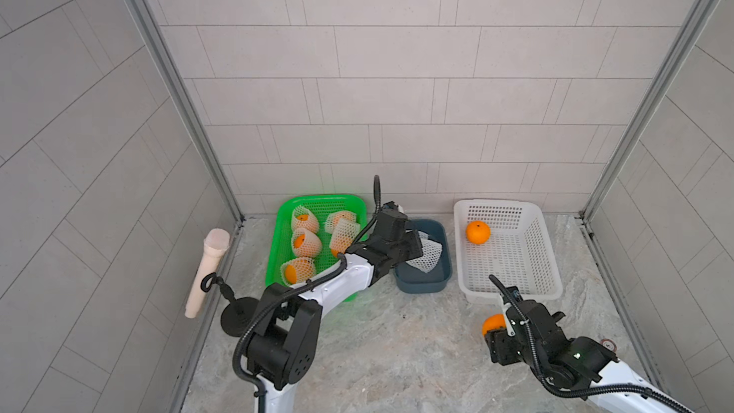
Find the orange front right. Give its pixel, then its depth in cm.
(478, 232), 112.2 cm
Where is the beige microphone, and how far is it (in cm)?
(216, 240), 76.3 cm
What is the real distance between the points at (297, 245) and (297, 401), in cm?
41.3
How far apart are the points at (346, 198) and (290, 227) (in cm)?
19.4
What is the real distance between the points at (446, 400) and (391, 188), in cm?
65.6
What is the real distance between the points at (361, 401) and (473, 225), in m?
0.60
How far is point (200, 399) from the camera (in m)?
0.84
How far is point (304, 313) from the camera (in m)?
0.52
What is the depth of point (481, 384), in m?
0.87
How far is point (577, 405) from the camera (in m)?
0.84
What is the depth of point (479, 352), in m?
0.92
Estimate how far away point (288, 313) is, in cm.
56.7
